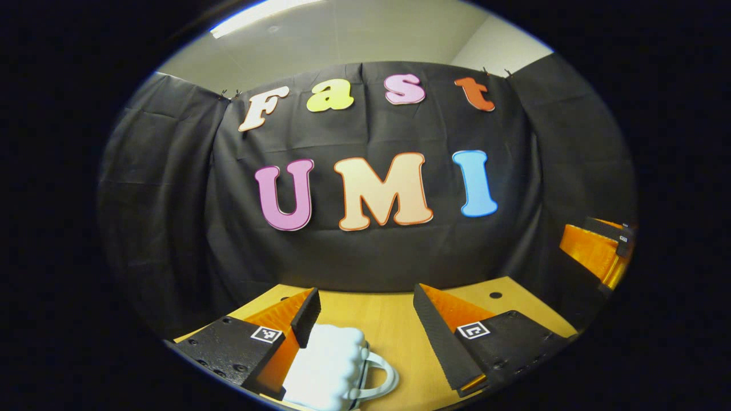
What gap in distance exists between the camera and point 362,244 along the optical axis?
697mm

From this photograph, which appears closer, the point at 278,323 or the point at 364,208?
the point at 278,323

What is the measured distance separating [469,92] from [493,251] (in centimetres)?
85.1

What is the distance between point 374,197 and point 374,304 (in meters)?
0.488

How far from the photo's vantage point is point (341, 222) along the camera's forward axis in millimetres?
703

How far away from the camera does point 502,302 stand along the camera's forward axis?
0.465 meters

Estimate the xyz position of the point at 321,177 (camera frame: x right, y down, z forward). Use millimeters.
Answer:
(-174, -138, 703)

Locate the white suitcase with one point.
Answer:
(325,367)

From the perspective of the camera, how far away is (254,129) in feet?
2.411

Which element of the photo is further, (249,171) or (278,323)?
(249,171)

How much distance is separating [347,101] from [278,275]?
3.175 ft

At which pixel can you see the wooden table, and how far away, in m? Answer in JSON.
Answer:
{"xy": [394, 325], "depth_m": 0.489}

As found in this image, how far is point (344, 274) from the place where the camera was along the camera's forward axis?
0.723 m

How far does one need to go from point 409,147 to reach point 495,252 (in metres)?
0.618

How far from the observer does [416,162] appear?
0.638 meters

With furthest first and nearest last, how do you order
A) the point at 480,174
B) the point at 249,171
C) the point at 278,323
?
the point at 249,171
the point at 480,174
the point at 278,323

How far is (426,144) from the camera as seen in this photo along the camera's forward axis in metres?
0.645

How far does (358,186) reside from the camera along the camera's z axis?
2.227 ft

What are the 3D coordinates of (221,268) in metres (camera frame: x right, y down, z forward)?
(-0.814, 0.385, 0.749)
